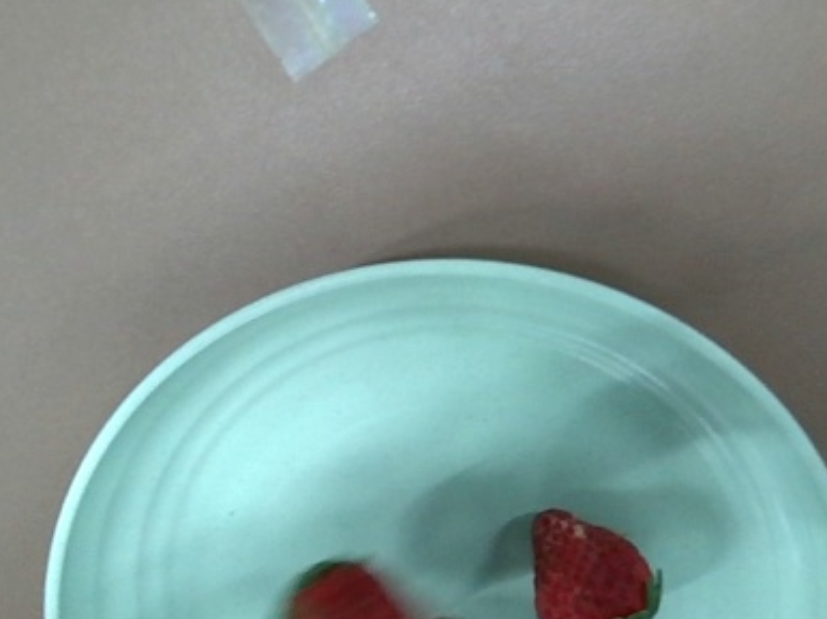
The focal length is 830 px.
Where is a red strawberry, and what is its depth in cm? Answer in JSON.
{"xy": [594, 583], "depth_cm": 19.5}
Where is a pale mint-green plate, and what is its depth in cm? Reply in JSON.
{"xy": [384, 414], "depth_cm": 20.6}
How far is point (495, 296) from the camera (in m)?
0.19
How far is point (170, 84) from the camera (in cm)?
19.0
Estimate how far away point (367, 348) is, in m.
0.20
